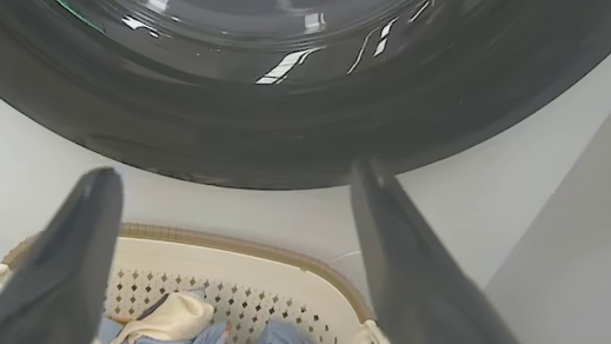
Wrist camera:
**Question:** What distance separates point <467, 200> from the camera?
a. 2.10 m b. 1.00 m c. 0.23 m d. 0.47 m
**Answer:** d

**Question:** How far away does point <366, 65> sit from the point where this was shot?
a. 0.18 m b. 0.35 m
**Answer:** b

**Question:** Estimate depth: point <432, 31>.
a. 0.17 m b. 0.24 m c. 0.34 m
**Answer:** c

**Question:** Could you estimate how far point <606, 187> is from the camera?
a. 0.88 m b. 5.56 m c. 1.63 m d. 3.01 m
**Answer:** a

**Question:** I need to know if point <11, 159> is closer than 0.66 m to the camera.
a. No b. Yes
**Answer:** b

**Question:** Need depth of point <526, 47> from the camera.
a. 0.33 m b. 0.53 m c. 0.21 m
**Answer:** a

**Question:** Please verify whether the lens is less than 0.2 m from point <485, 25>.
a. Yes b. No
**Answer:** b

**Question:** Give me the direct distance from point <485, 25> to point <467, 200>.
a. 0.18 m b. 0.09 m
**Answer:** a

